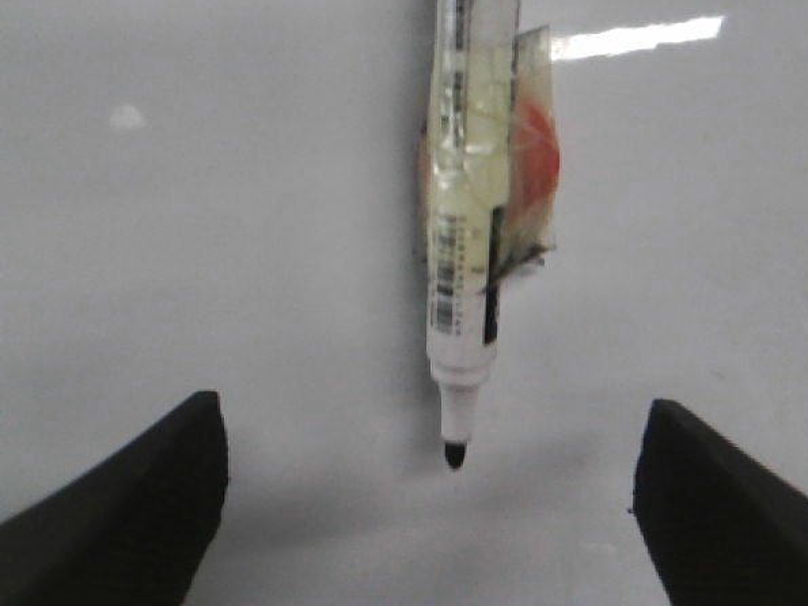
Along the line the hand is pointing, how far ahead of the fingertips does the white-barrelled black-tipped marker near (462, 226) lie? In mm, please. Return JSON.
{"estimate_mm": 25}

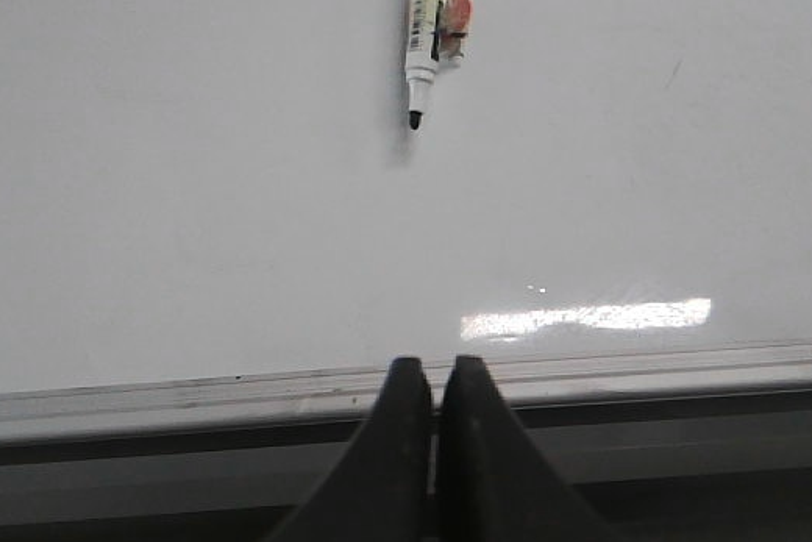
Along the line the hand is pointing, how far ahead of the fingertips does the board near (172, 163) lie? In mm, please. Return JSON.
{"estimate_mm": 227}

